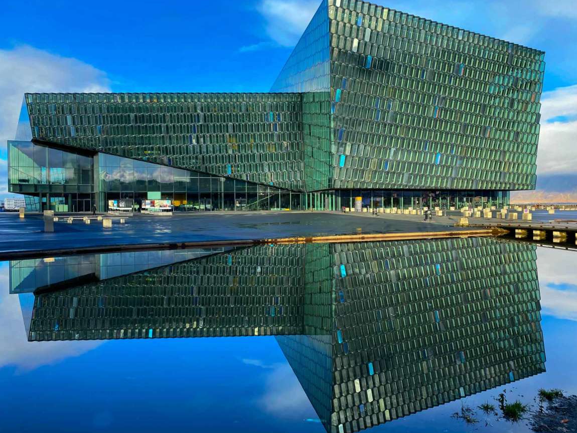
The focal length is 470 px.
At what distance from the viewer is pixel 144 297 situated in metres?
11.9

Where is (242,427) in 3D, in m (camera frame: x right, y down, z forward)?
(-0.53, 2.44, 5.40)

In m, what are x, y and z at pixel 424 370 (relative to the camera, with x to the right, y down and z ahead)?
(2.11, 2.39, 7.26)

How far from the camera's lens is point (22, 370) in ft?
23.3

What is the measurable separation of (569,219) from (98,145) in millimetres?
68636

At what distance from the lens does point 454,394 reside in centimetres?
648

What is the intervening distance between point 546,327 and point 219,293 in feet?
25.7

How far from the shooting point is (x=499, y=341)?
871 cm

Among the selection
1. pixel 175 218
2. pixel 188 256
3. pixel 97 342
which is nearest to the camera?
pixel 97 342

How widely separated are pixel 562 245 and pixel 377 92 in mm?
52437

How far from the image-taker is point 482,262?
60.1 ft

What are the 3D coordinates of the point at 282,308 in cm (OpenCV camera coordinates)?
(-15, 215, 1098)

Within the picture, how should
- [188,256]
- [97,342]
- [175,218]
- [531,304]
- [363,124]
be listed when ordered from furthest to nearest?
1. [363,124]
2. [175,218]
3. [188,256]
4. [531,304]
5. [97,342]

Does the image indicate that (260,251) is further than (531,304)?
Yes

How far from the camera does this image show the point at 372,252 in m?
21.0

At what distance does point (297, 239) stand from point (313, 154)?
53.4 meters

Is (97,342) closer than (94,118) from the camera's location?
Yes

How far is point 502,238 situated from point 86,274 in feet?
82.3

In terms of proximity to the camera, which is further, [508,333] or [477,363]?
[508,333]

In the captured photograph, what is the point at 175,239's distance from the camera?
25426 millimetres

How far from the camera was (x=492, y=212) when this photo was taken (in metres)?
69.2

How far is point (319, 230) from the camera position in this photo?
3302 cm

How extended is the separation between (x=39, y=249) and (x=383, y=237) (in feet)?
60.1
